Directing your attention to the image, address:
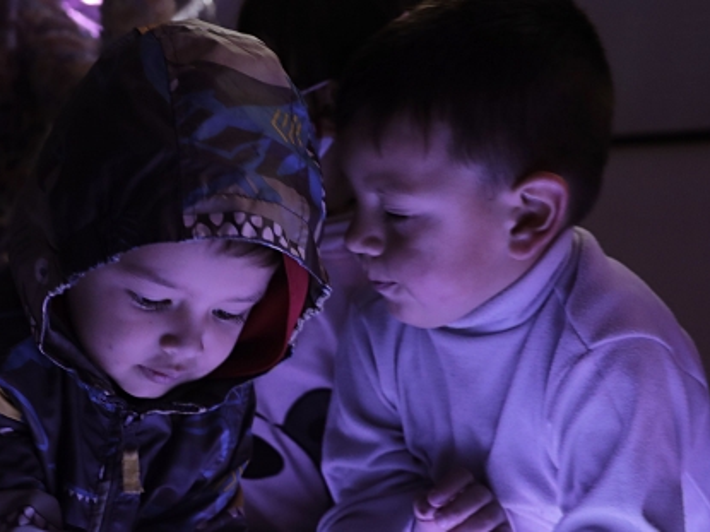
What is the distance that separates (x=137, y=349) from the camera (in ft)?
3.45

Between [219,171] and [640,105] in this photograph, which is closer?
[219,171]

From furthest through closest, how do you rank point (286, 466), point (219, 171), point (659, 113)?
point (659, 113)
point (286, 466)
point (219, 171)

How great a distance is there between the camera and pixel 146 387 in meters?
1.09

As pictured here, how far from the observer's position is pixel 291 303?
117cm

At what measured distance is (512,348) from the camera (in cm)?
123

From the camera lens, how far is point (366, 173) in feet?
3.83

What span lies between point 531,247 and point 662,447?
0.21 metres

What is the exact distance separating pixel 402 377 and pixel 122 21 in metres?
0.62

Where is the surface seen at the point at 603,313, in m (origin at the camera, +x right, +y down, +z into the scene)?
(0.22, 0.04, 1.18)

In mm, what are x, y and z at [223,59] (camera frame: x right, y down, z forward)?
(-108, -171, 1042)

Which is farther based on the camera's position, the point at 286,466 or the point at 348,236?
the point at 286,466

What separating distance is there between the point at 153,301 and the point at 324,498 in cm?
45

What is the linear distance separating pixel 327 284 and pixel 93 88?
10.6 inches

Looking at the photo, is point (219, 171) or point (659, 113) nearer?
point (219, 171)

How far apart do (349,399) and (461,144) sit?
32cm

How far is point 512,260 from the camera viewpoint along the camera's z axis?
121 centimetres

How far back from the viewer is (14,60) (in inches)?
57.8

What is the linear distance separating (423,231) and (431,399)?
0.67 ft

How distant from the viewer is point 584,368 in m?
1.16

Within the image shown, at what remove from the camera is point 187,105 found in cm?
101

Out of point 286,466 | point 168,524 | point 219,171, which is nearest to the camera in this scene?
point 219,171

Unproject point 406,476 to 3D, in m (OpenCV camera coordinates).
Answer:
(0.05, 0.21, 1.29)
